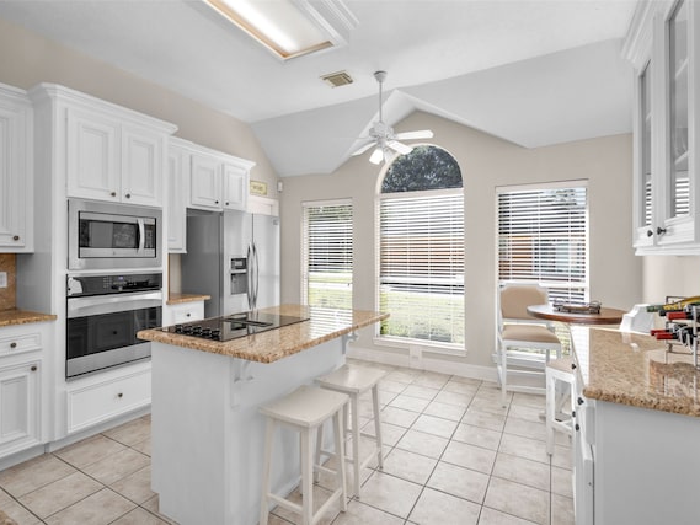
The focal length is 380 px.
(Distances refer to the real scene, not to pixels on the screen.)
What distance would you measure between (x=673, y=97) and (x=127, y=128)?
11.1 ft

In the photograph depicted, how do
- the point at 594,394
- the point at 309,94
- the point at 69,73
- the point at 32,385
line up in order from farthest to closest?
the point at 309,94
the point at 69,73
the point at 32,385
the point at 594,394

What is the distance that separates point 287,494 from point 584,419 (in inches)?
63.9

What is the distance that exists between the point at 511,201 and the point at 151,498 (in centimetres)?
403

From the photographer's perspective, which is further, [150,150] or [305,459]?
[150,150]

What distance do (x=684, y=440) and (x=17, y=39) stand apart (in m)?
4.38

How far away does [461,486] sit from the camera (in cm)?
232

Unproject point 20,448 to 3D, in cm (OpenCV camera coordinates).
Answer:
(-213, 120, 240)

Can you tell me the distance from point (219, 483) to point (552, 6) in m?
3.45

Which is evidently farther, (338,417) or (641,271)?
(641,271)

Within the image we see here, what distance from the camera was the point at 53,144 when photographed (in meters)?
2.53

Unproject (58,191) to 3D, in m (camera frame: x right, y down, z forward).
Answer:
(-2.00, -0.49, 2.56)

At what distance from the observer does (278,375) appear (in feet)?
7.04

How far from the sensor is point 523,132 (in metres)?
3.82

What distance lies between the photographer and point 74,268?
265 centimetres

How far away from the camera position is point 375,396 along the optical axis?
94.6 inches

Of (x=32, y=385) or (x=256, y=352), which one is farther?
(x=32, y=385)

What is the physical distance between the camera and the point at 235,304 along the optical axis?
4088 mm

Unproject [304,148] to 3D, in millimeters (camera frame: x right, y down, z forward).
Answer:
(-587, -1465, 4869)

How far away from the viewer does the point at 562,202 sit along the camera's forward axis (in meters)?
3.93

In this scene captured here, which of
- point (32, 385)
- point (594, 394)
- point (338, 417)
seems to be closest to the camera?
point (594, 394)

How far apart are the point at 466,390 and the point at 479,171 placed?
2334 millimetres

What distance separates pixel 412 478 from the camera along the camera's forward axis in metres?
2.38
